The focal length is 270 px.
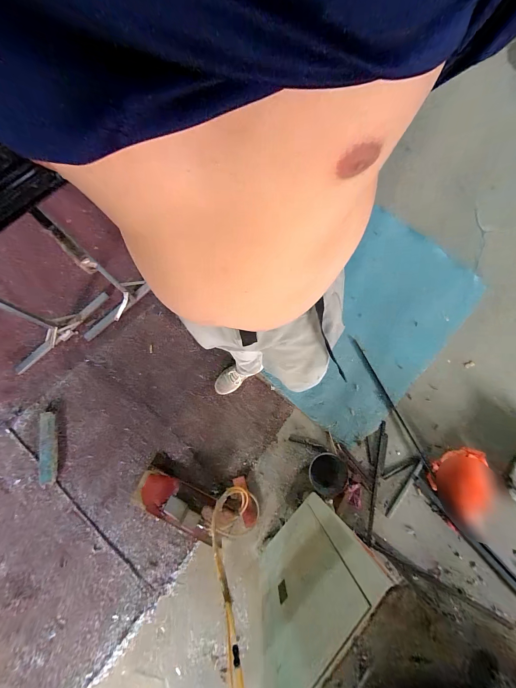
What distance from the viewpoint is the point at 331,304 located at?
497mm

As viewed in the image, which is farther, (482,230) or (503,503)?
(482,230)

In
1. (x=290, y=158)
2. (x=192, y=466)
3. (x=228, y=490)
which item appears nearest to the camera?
(x=290, y=158)

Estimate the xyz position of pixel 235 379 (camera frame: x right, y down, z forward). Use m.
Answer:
(-0.114, 0.177, 1.338)

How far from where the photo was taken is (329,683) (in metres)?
0.442

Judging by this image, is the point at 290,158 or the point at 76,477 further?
the point at 76,477

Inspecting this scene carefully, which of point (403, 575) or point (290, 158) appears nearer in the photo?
point (290, 158)

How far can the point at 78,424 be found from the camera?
137.8 cm

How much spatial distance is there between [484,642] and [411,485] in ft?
2.116

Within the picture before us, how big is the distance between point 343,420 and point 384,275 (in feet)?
2.916

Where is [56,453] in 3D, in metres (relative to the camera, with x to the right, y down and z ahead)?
(-1.009, 0.547, 1.350)

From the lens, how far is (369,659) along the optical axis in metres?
0.451

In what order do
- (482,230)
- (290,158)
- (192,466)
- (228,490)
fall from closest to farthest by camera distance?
(290,158) → (228,490) → (192,466) → (482,230)

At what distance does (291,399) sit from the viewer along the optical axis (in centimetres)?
138.8

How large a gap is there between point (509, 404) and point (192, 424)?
1.740 meters

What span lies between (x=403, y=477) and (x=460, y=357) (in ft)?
2.548

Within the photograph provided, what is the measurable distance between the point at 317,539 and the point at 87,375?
1321 millimetres

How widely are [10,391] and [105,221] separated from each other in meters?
1.113

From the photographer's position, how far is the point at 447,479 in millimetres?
1327

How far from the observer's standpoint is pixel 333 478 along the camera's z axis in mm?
1284

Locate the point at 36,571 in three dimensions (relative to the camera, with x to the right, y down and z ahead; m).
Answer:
(-1.005, 1.034, 1.222)

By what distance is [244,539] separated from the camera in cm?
122.9

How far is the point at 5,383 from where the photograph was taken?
1.483m
